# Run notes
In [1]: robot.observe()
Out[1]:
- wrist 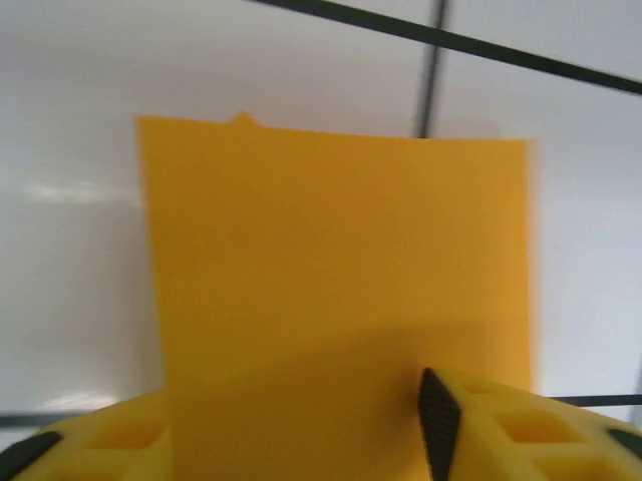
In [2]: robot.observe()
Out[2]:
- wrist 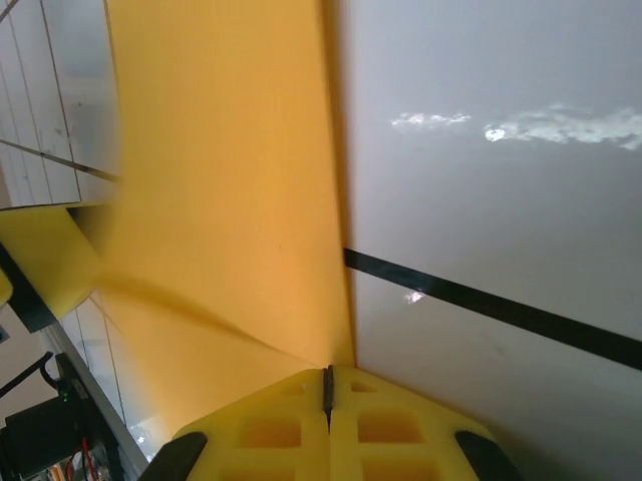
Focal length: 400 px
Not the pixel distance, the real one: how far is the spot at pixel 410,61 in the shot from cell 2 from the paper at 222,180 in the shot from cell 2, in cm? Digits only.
6.6
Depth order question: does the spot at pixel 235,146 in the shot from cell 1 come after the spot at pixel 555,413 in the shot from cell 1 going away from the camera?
yes
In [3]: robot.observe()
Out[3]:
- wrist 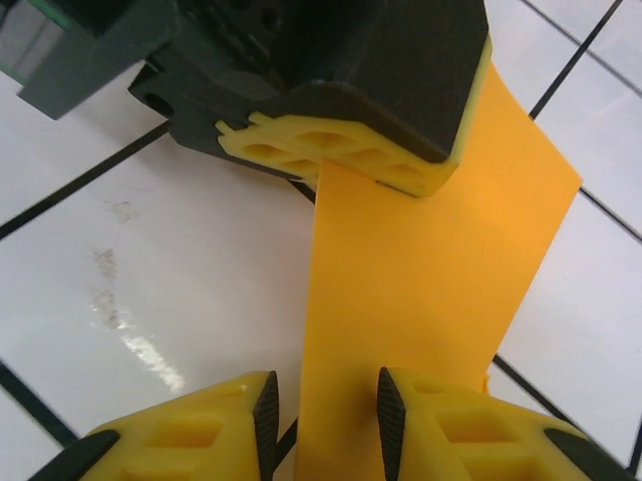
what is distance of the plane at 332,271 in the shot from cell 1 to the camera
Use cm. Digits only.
9.7
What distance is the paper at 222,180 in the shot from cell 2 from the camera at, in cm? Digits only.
11.3
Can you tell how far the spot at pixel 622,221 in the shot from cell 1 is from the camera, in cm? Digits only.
12.4
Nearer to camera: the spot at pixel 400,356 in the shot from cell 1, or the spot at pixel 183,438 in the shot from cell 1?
spot at pixel 183,438 in the shot from cell 1
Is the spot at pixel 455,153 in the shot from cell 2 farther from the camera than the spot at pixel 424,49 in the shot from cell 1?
no
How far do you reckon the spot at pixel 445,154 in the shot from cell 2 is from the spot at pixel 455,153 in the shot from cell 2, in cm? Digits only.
0.2
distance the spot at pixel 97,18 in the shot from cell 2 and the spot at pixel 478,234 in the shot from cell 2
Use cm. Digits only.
17.6
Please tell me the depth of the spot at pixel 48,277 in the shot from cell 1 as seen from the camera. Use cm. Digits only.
8.5
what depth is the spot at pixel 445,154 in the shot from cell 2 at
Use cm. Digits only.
6.4
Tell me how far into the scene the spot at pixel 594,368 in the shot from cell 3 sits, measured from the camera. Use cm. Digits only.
14.8
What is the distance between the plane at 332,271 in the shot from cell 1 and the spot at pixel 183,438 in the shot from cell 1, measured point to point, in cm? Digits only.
4.9
